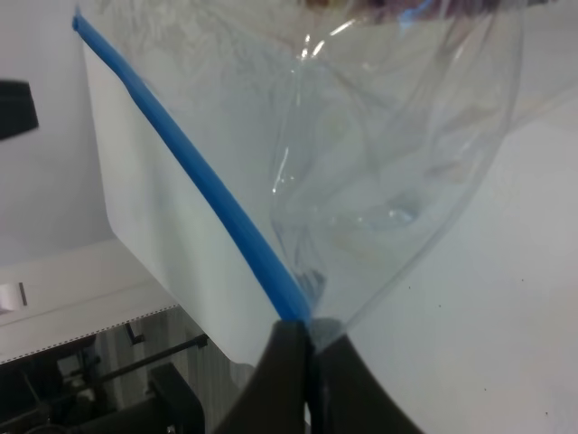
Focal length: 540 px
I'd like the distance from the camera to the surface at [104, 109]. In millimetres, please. Around 712 millimetres.
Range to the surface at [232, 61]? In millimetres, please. Around 413 millimetres.
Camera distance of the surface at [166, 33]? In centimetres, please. Around 49.8 centimetres.
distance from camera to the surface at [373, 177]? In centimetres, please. Around 31.0 centimetres.
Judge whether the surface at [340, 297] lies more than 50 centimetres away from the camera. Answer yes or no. No.
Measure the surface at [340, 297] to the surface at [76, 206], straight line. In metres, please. Around 0.611 metres.
